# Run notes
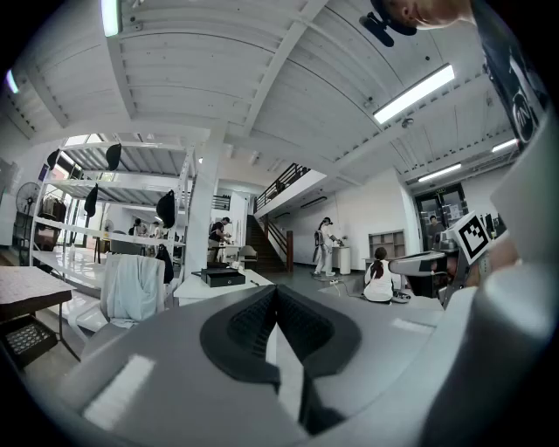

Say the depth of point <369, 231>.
About 3.01 metres from the camera.

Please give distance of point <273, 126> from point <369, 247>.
Looks like 3.44 metres.

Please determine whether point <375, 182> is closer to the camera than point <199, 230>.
no

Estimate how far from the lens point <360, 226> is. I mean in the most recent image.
About 3.24 metres from the camera.

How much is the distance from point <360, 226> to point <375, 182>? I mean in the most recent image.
~1.27 metres

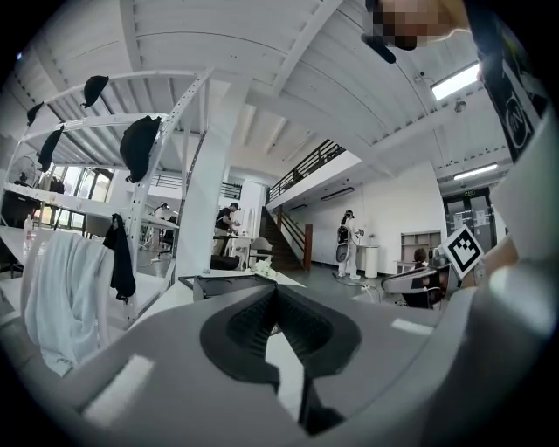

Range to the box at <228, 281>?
The camera is 0.39 metres from the box at <228, 281>.

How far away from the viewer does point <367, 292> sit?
Somewhere near 1.69 metres.

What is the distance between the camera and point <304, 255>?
Approximately 3.45 metres.

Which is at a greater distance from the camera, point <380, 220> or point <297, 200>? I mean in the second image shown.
It's point <297, 200>.

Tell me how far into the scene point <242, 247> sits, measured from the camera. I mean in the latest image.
2.87 metres.

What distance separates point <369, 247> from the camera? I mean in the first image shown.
Looks like 2.92 metres.

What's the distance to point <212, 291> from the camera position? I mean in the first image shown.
It's 0.62 metres away.

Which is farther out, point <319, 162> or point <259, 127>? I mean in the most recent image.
Point <259, 127> is farther.

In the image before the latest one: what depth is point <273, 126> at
Roughly 1.86 metres.

